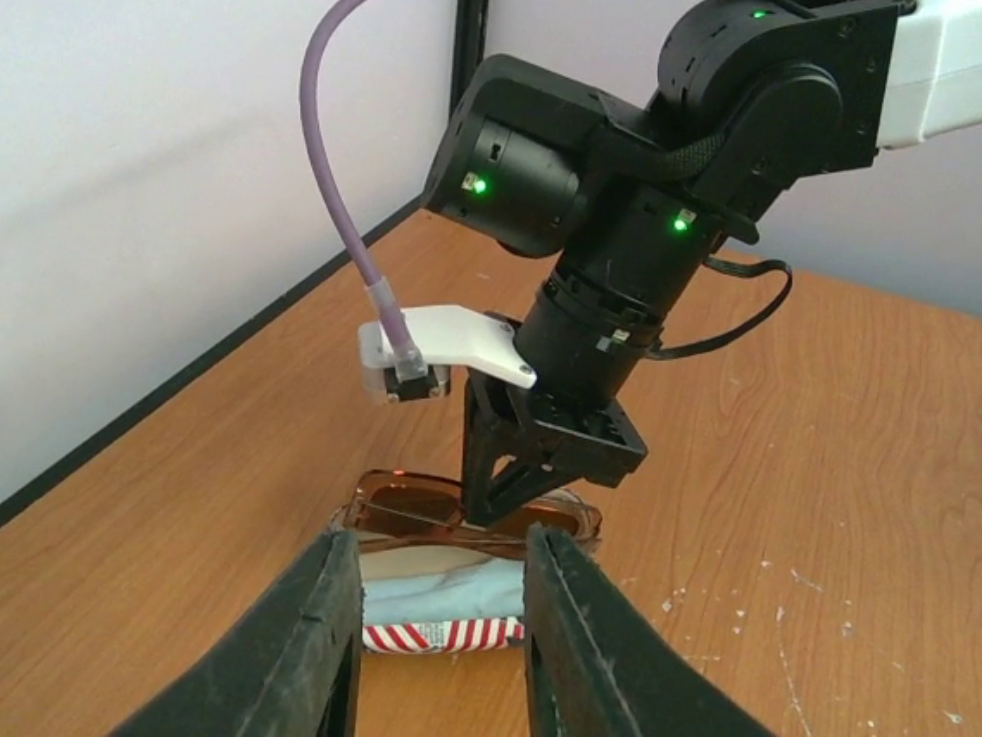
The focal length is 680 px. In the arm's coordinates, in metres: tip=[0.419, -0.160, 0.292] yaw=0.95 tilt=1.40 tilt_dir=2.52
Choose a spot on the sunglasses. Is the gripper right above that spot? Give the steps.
Sunglasses: at (413, 506)
Going straight down, the gripper lands: below the image
Offset right in the image ≈ -0.008 m
Offset up in the image ≈ 0.178 m
Image right, in the arm's axes = (cos(yaw), sin(yaw)) = (cos(0.95), sin(0.95)) = (0.582, 0.813)
Image up, in the arm's axes = (-sin(yaw), cos(yaw)) = (-0.813, 0.582)
Move = offset right * image right + offset up * image up = -0.008 * (0.582, 0.813) + 0.178 * (-0.813, 0.582) = (-0.149, 0.097) m
Target = tip + move = (0.419, -0.160) + (-0.149, 0.097) = (0.270, -0.063) m
Distance to move = sqrt((-0.149)^2 + 0.097^2) = 0.178 m
Lined up (within 0.02 m)? 0.178 >= 0.02, so no
